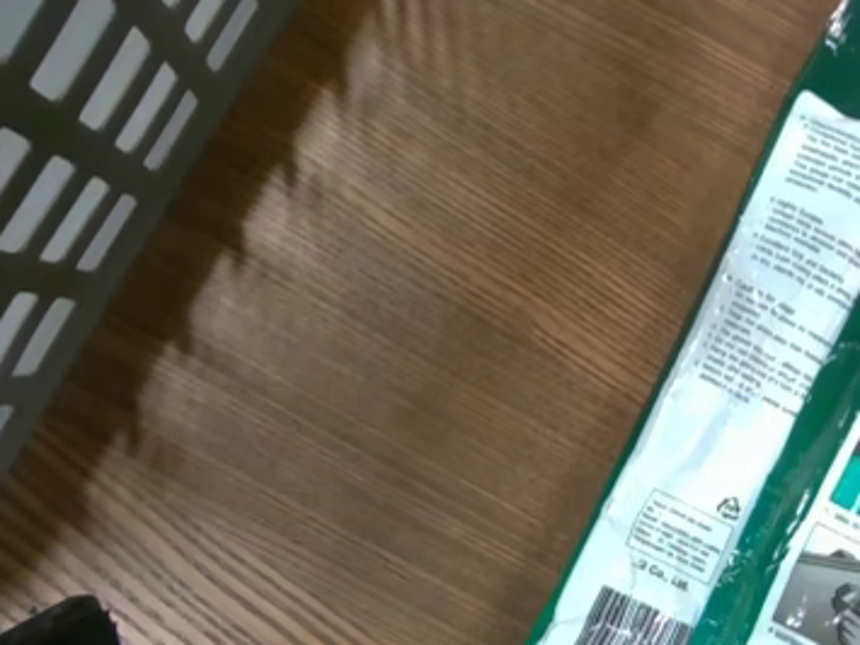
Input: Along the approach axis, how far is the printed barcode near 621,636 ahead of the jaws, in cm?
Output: 12.9
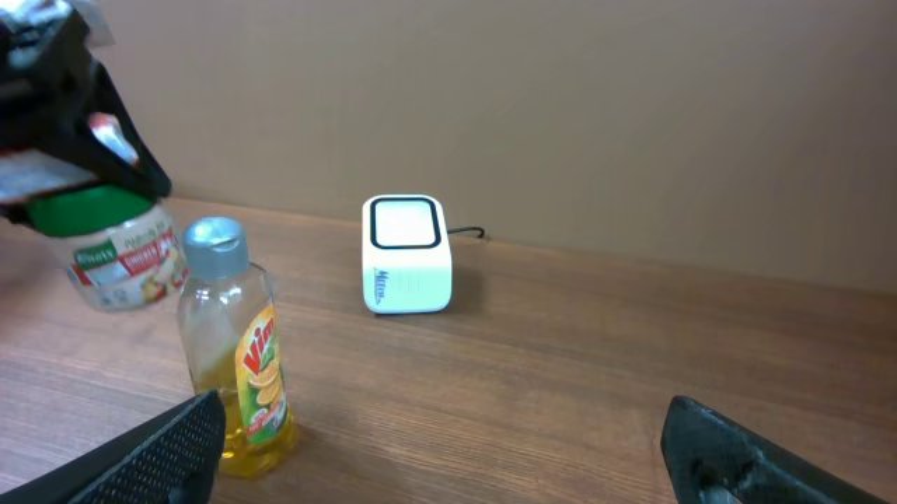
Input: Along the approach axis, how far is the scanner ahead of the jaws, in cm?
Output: 33.9
